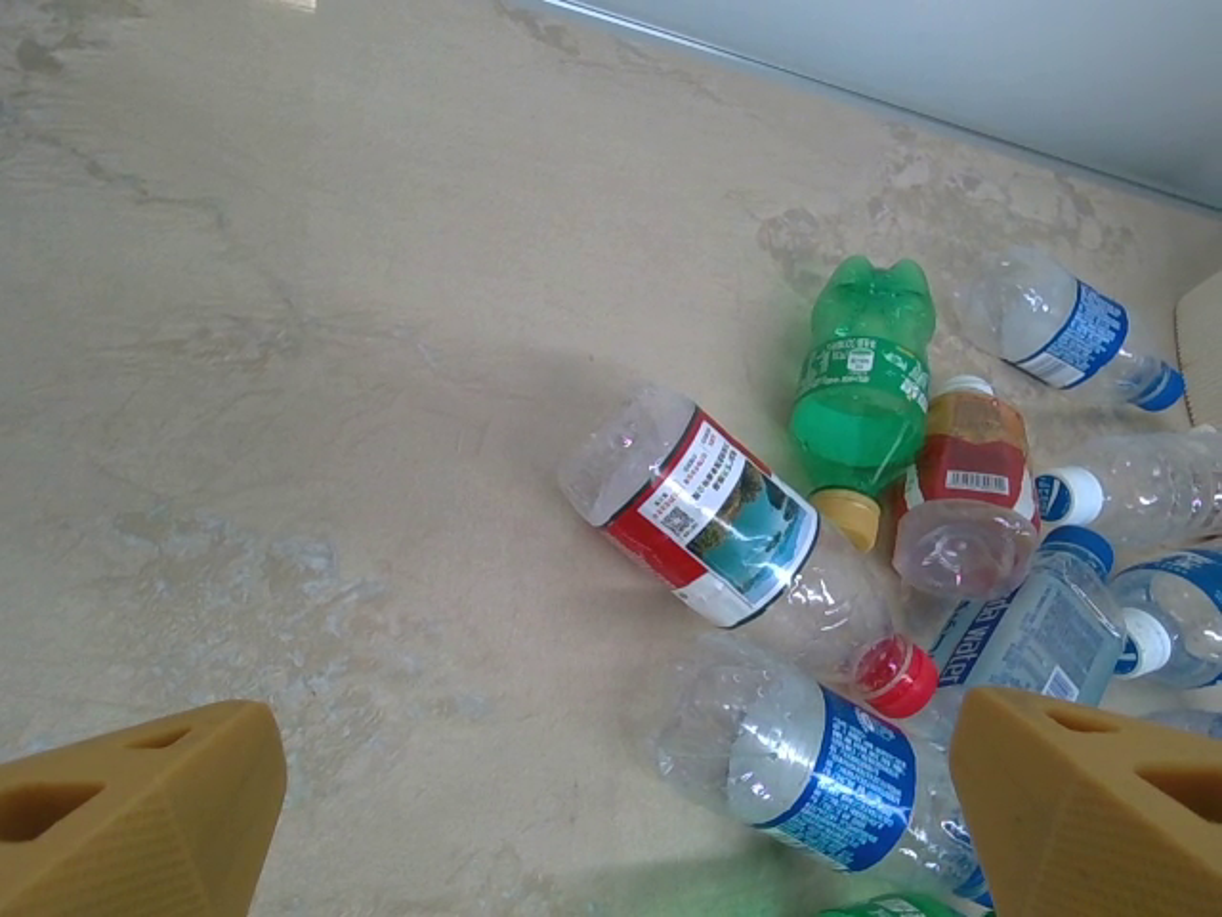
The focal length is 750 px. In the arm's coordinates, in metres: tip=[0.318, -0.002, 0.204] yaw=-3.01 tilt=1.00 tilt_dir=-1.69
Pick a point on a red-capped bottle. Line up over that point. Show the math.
Red-capped bottle: pixel (734, 528)
Going straight down, the gripper lands at: (408, 803)
Offset right in the image ≈ 0.096 m
Offset up in the image ≈ 0.090 m
Image right, in the arm's axes = (cos(yaw), sin(yaw)) = (cos(-3.01), sin(-3.01)) = (-0.991, -0.131)
Image up, in the arm's axes = (-sin(yaw), cos(yaw)) = (0.131, -0.991)
Move = offset right × image right + offset up × image up = 0.096 × (-0.991, -0.131) + 0.090 × (0.131, -0.991) = (-0.083, -0.102) m
Goal = tip + move = (0.318, -0.002) + (-0.083, -0.102) = (0.235, -0.104) m
Distance to move = √((-0.083)² + (-0.102)²) = 0.132 m
Lined up already (within 0.02 m)? 0.132 ≥ 0.02, so no
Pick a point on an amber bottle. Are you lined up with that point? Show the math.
Amber bottle: pixel (965, 488)
Going straight down, the gripper lands at: (408, 803)
Offset right in the image ≈ 0.213 m
Offset up in the image ≈ 0.127 m
Image right, in the arm's axes = (cos(yaw), sin(yaw)) = (cos(-3.01), sin(-3.01)) = (-0.991, -0.131)
Image up, in the arm's axes = (-sin(yaw), cos(yaw)) = (0.131, -0.991)
Move = offset right × image right + offset up × image up = 0.213 × (-0.991, -0.131) + 0.127 × (0.131, -0.991) = (-0.194, -0.154) m
Goal = tip + move = (0.318, -0.002) + (-0.194, -0.154) = (0.124, -0.156) m
Distance to move = √((-0.194)² + (-0.154)²) = 0.248 m
Lined up (within 0.02 m)? 0.248 ≥ 0.02, so no
